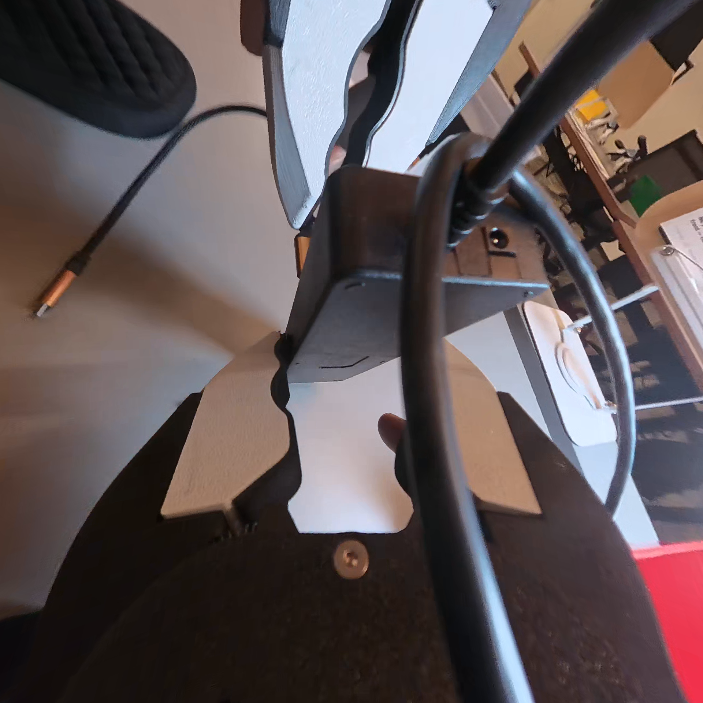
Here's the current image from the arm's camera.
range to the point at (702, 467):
138.4 cm
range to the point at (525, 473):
6.7 cm
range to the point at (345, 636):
4.1 cm
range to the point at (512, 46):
417.2 cm
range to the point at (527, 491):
6.4 cm
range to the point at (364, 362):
13.6 cm
